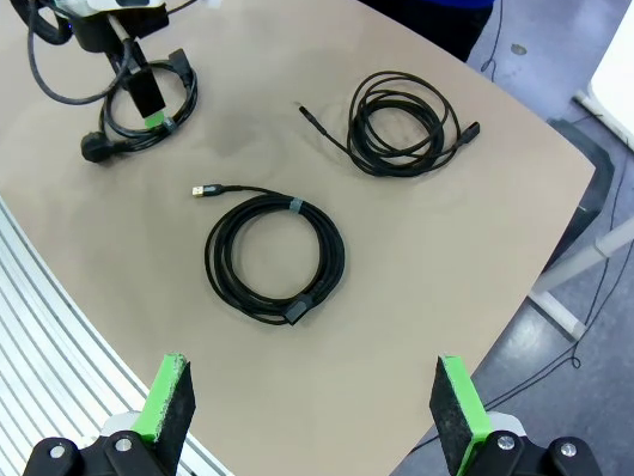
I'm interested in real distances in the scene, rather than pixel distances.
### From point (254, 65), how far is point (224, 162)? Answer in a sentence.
The vector from point (254, 65) to point (224, 162) has a length of 163 millimetres.

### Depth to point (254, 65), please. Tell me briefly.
The depth of point (254, 65) is 572 millimetres.

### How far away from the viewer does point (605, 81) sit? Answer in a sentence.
The estimated depth of point (605, 81) from the camera is 600 millimetres.

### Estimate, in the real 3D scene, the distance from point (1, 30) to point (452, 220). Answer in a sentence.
The direct distance between point (1, 30) and point (452, 220) works out to 905 millimetres.

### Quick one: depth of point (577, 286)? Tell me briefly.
Point (577, 286) lies at roughly 1356 millimetres from the camera.

